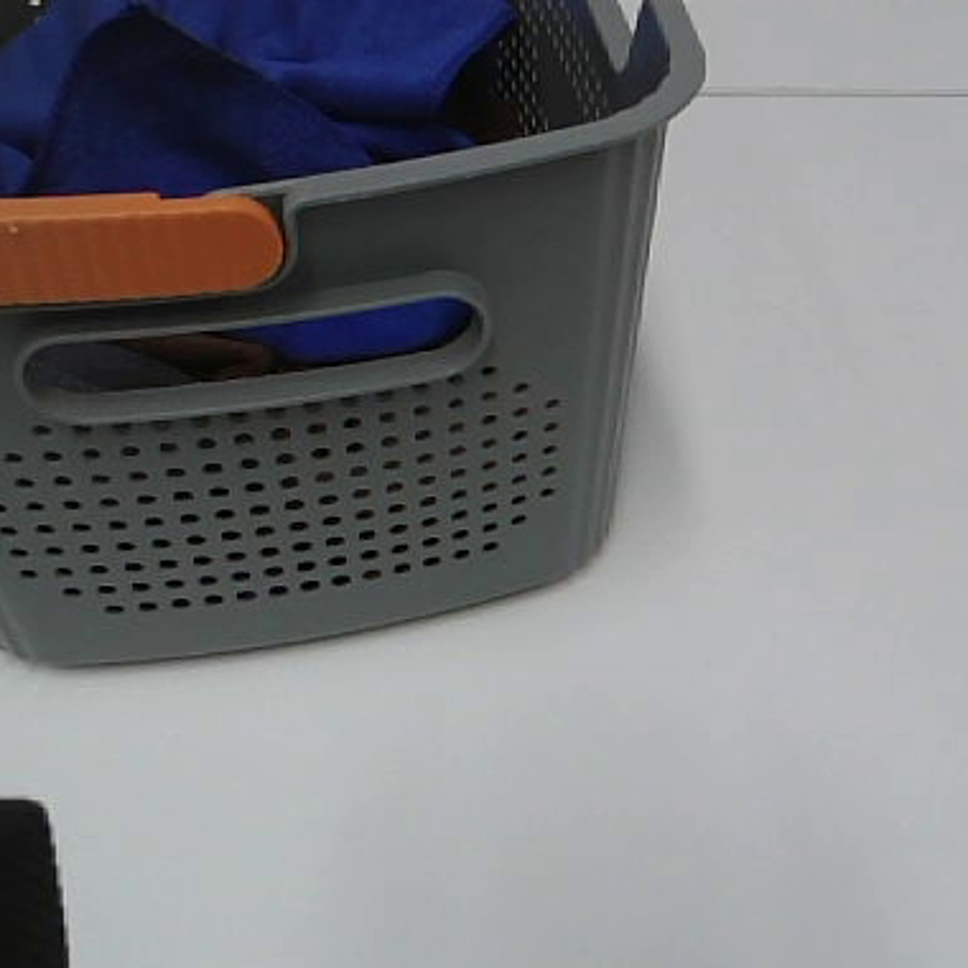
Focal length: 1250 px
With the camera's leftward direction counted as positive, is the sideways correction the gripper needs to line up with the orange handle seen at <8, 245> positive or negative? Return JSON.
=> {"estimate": "positive"}
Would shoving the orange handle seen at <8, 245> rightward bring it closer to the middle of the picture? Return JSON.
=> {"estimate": "yes"}
